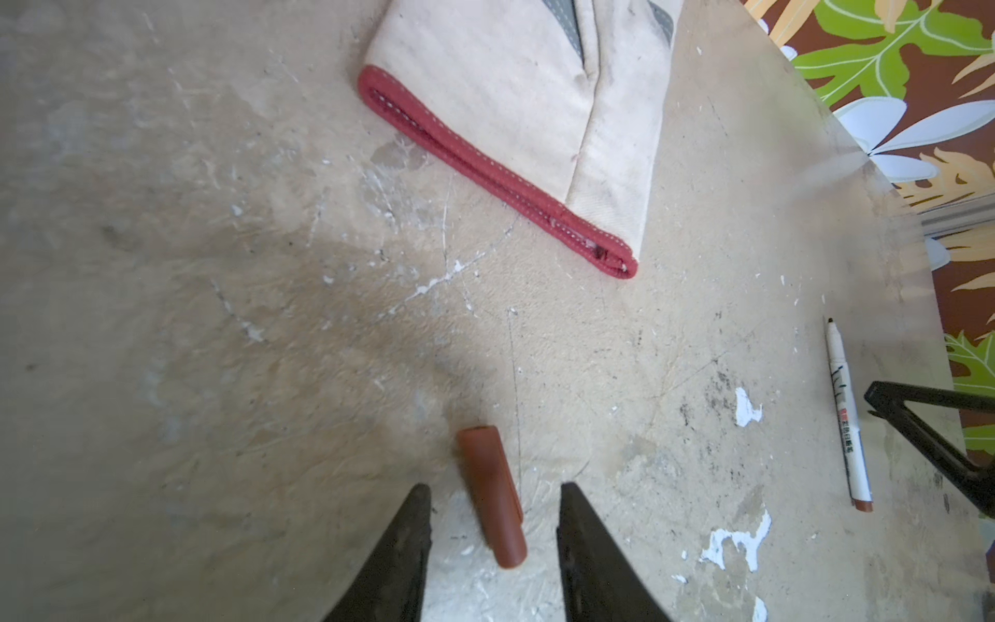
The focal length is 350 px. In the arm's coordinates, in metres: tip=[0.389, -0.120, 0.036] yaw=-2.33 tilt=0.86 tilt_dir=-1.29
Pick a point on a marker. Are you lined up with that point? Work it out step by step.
Marker: at (858, 482)
Where the gripper would land, going straight down: (469, 491)
Gap right in the image ≈ 0.308 m
Gap up in the image ≈ -0.029 m, ignoring height (the point only appears above the landing spot because of the viewpoint)
Image right, in the arm's axes = (cos(yaw), sin(yaw)) = (cos(-2.33), sin(-2.33)) = (-0.688, -0.725)
Image up, in the arm's axes = (-sin(yaw), cos(yaw)) = (0.725, -0.688)
Move = gap right · image right + gap up · image up = 0.308 · (-0.688, -0.725) + (-0.029) · (0.725, -0.688) = (-0.233, -0.203) m
Target = tip + move = (0.389, -0.120) + (-0.233, -0.203) = (0.156, -0.323) m
Distance to move = √((-0.233)² + (-0.203)²) = 0.309 m
Lined up (within 0.02 m)? 0.309 ≥ 0.02, so no
